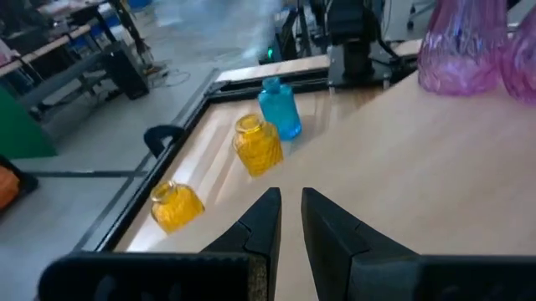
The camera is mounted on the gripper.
Query: Q: how far are the fingertips from the pink vase at <466, 38>?
(A) 22.0 centimetres
(B) 96.8 centimetres
(C) 46.1 centimetres
(D) 10.5 centimetres
Result: A
Query: How far is the yellow vase at <177, 205> from the end of the gripper fingers?
(A) 26.8 centimetres
(B) 52.7 centimetres
Result: A
